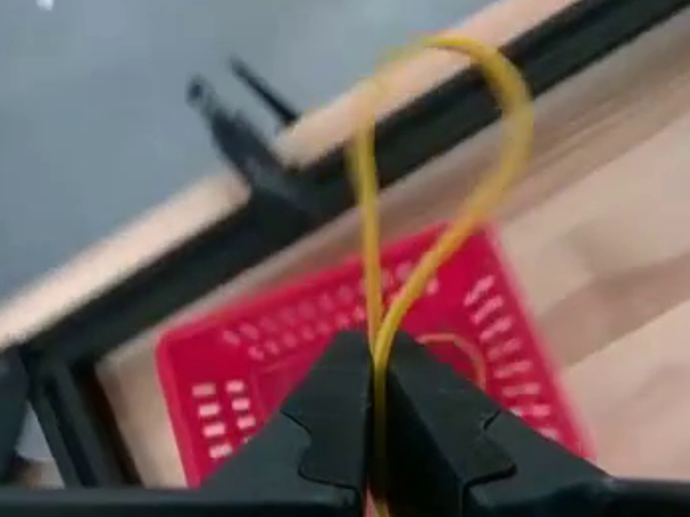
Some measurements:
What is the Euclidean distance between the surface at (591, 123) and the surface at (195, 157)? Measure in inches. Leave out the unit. 42.0
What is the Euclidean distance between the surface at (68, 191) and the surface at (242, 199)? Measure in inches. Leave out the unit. 45.2
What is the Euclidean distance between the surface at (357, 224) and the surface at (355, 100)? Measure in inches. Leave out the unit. 2.0
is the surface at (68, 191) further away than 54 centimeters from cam Yes
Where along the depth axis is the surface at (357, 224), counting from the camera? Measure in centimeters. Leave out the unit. 26.1
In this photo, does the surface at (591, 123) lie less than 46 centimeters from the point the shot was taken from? Yes
